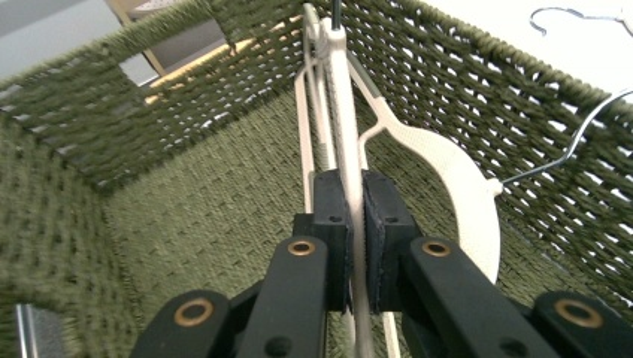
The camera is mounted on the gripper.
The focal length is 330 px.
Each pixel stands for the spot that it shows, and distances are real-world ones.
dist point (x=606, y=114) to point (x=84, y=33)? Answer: 1399mm
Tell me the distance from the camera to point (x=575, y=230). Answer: 185mm
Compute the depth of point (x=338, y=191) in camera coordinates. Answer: 94mm
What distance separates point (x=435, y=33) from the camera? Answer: 190mm
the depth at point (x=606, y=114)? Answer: 137mm
